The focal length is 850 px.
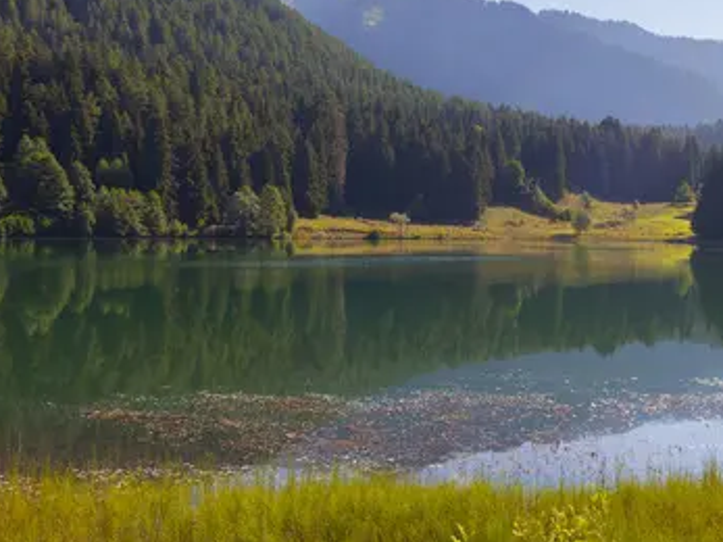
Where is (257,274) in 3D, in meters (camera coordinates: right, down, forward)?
(-9.21, 0.37, 77.83)

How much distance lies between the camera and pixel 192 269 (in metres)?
80.2

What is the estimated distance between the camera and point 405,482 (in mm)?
15612

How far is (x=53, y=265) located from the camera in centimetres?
8008

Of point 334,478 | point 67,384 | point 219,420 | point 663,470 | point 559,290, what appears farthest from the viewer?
point 559,290

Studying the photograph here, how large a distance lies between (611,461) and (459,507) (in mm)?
9624

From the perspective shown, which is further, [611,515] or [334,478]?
[334,478]

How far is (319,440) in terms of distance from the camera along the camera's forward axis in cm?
2234

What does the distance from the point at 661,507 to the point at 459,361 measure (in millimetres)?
23954

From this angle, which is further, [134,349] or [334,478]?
[134,349]

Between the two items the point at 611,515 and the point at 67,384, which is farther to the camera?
the point at 67,384

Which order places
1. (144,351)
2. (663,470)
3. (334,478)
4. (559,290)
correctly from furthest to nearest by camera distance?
(559,290)
(144,351)
(663,470)
(334,478)

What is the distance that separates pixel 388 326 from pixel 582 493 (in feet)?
109

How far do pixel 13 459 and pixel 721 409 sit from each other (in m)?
20.7

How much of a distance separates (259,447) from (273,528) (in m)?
10.5

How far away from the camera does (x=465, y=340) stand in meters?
41.3

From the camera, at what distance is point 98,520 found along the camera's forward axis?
12061mm

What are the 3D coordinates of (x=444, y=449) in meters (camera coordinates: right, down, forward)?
(2.13, 4.56, 21.28)

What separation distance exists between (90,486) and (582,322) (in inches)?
1471

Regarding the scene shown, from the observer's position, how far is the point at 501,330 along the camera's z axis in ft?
147

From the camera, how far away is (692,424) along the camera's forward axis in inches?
961

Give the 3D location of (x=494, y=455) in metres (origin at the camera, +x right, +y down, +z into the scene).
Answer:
(3.32, 4.60, 20.65)

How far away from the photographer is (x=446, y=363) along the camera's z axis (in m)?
35.2
